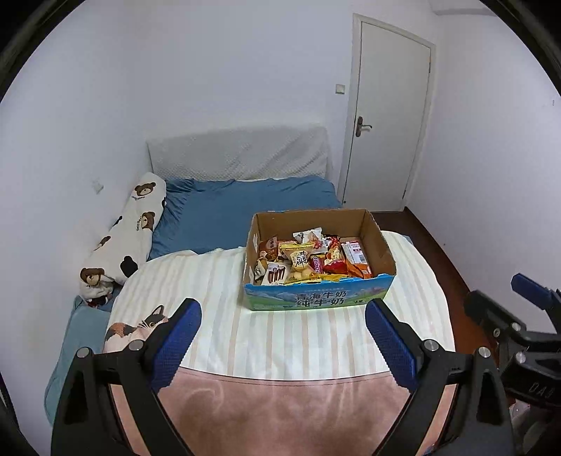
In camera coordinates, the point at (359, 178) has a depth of 201.9 cm.
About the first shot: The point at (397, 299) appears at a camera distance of 46.6 cm.
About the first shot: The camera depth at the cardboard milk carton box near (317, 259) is 55.3 cm.
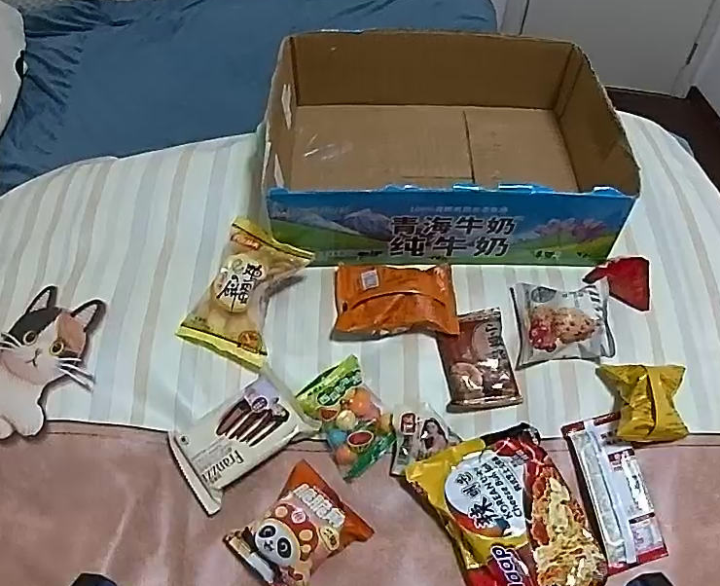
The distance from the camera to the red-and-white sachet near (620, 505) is 41.1 cm.
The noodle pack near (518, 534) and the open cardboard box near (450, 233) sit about 25.0 cm from each other.
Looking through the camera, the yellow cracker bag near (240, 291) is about 49.2 cm away.
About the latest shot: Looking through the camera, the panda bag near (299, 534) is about 38.7 cm away.
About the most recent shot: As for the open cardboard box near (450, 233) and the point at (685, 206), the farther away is the point at (685, 206).
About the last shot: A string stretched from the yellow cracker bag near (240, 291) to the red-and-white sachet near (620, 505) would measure 35.2 cm.
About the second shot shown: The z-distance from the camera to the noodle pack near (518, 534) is 38.7 cm.
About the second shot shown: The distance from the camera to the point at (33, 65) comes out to 126.7 cm.
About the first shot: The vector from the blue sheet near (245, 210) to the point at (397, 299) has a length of 109.4 cm.
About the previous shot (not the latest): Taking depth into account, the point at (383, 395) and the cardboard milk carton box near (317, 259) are 37.3 cm apart.
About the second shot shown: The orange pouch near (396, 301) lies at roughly 50.1 cm from the camera.
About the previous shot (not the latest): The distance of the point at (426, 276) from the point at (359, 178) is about 171.0 cm.
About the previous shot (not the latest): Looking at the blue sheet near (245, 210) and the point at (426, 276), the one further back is the blue sheet near (245, 210).
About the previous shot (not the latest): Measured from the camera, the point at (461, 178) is 133.8 cm away.
